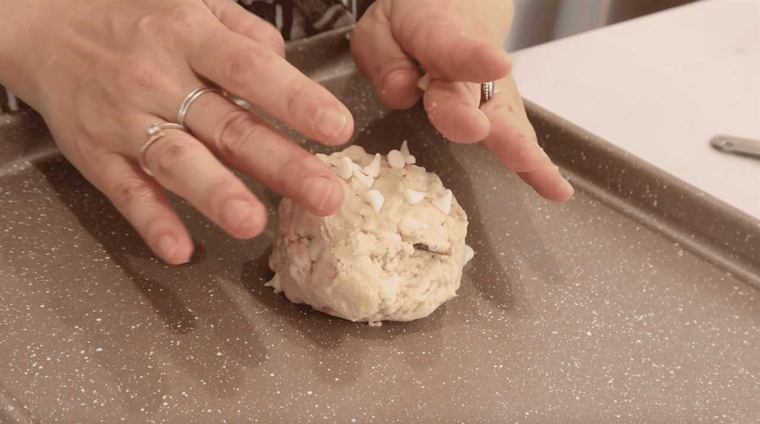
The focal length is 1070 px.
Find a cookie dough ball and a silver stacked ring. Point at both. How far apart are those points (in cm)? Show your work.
Cookie dough ball: pixel (374, 242), depth ≈ 43.9 cm
Silver stacked ring: pixel (155, 138), depth ≈ 42.2 cm
Gap in the image plane ≈ 9.6 cm
Depth gap = 43.9 − 42.2 = 1.7 cm
Distance = √(gap in the image plane² + depth gap²) = √(9.6² + 1.7²) = 9.7 cm
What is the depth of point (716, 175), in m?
0.558
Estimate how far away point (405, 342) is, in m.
0.436
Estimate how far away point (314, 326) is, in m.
0.436
